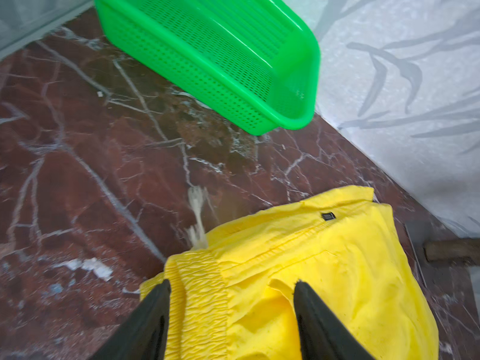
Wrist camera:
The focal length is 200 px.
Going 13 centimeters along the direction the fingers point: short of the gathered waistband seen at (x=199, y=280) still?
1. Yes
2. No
2

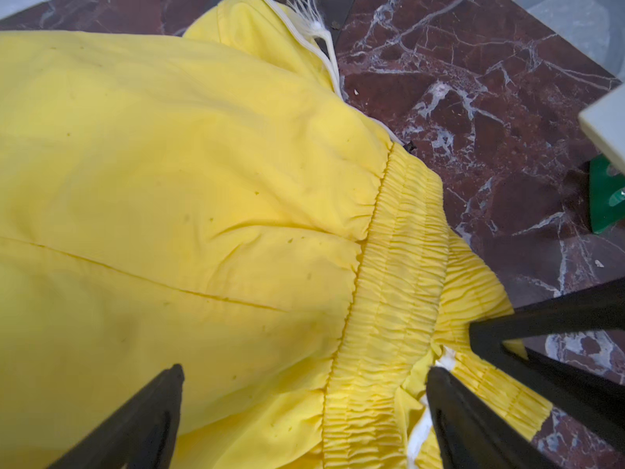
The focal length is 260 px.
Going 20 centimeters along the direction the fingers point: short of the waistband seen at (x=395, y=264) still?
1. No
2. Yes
1

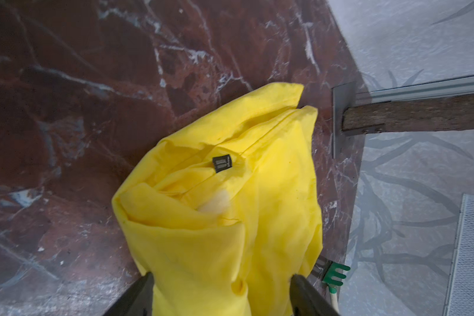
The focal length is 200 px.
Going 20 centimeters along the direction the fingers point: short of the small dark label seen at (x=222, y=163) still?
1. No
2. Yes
1

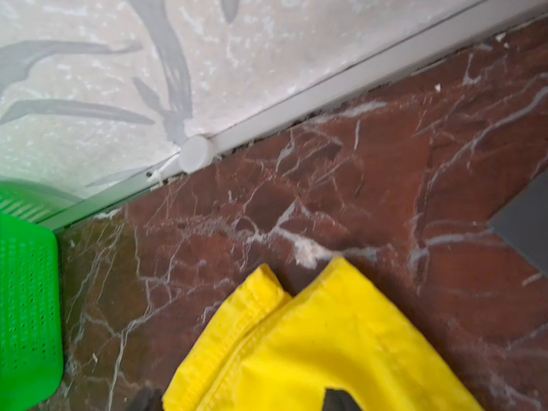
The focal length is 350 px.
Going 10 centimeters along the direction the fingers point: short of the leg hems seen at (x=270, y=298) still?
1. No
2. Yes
2

